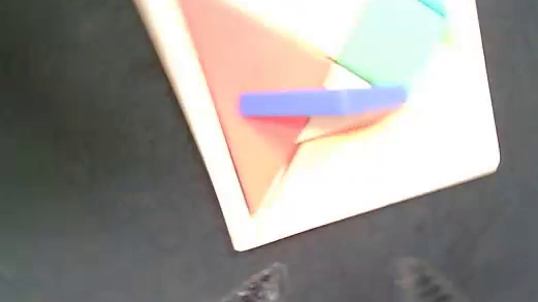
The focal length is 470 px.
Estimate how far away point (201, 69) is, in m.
0.176
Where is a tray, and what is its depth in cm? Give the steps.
Location: (221, 172)
Endpoints: (184, 114), (478, 21)
Span in pixels = √((478 - 184)² + (114 - 21)²) = 308 px
Real span ≈ 12.5 cm
Distance from the camera = focal length × real span / span in pixels = 470 × 12.5 / 308 = 19.1 cm
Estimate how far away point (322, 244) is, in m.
0.209
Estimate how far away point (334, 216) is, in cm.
20.4
